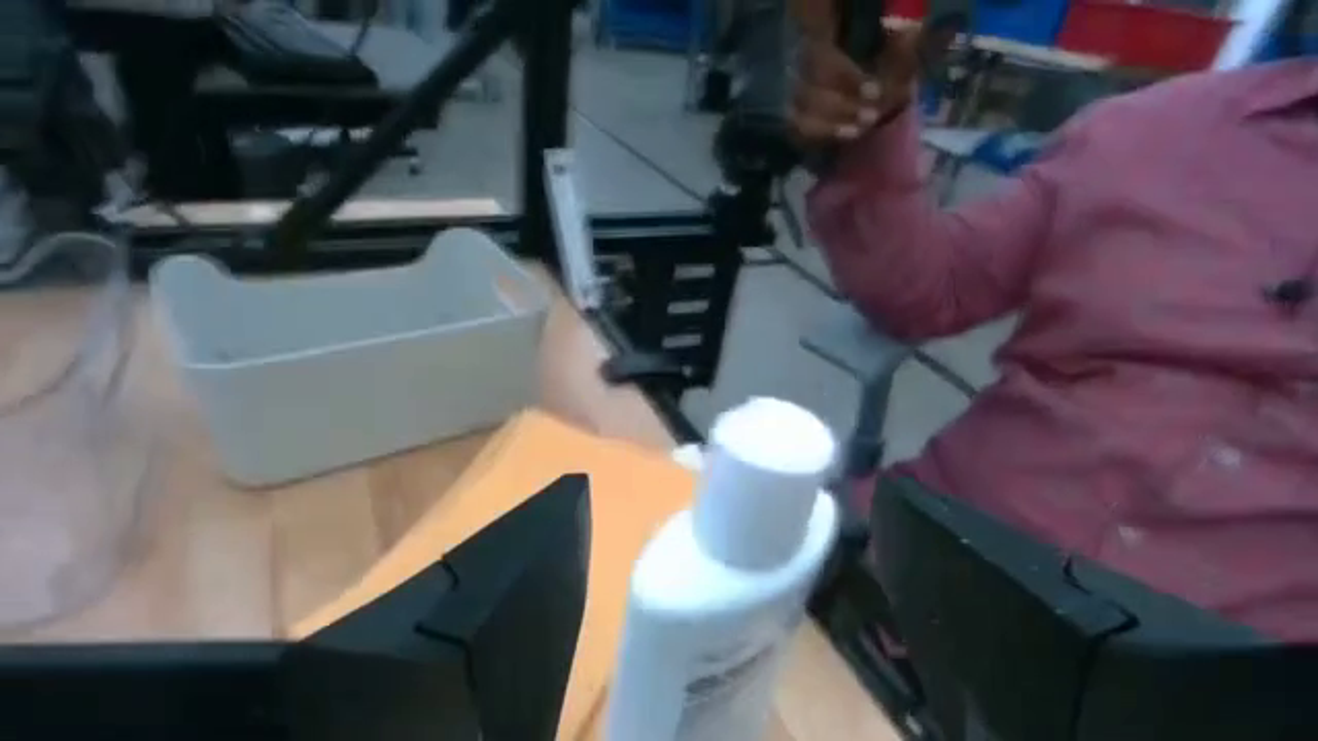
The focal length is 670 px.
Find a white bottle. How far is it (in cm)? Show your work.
Position in the image: (734, 556)
Edges: (645, 552), (803, 610)
Apparent span = sqrt((803 - 645)^2 + (610 - 552)^2) = 168 px
Physical span ≈ 3.6 cm
Depth = focal length * physical span / apparent span = 670 * 3.6 / 168 = 14.4 cm
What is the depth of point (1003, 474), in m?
0.54
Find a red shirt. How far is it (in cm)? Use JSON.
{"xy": [1133, 445], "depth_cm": 46.3}
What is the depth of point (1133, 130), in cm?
54.4
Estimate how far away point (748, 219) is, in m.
0.74
